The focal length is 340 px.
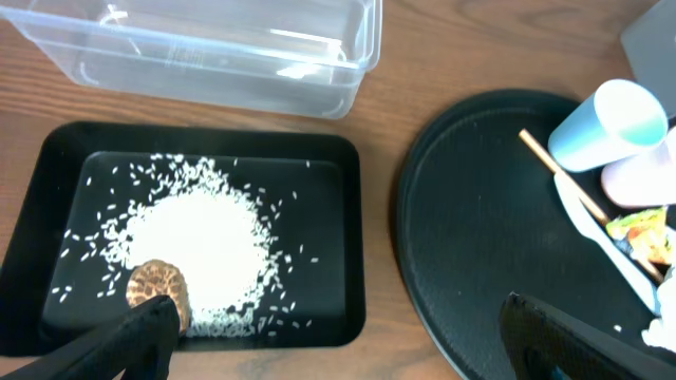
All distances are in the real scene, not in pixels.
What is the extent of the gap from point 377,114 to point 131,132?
0.249 m

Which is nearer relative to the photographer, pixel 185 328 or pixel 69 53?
pixel 185 328

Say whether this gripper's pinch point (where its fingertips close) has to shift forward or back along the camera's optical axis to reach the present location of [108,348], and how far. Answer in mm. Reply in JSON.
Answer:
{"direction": "back", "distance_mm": 27}

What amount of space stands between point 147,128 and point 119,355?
11.26 inches

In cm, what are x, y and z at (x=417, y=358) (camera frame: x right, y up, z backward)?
(6.8, -14.9, -30.4)

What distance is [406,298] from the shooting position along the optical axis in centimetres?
32.2

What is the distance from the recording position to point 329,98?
0.339m

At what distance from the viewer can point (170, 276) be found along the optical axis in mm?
278

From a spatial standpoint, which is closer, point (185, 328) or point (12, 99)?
point (185, 328)

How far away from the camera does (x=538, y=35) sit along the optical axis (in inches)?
18.92

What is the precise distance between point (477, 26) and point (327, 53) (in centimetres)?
22.0

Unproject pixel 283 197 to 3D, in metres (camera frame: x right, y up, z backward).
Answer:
(-0.056, -0.007, -0.336)

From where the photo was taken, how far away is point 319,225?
0.331 meters

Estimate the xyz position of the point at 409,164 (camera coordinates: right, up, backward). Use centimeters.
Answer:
(7.1, 2.8, -35.8)

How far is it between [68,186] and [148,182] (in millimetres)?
65

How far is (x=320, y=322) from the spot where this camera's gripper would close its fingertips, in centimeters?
22.2

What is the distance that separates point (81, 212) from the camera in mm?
303

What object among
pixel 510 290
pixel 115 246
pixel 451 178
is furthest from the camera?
pixel 451 178

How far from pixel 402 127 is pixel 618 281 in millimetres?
278

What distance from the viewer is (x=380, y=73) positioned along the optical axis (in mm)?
413

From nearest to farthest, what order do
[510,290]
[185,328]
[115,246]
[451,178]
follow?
[185,328] < [115,246] < [510,290] < [451,178]

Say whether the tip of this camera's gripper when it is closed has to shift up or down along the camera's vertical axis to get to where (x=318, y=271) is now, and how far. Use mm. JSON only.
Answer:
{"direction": "down", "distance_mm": 41}

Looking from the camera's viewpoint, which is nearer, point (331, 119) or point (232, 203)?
point (232, 203)

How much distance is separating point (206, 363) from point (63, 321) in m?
0.118

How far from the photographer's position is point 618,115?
36.0cm

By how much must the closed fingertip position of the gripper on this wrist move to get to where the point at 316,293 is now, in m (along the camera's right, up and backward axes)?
(-0.021, -0.059, -0.213)

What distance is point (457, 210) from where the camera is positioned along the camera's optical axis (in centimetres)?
35.8
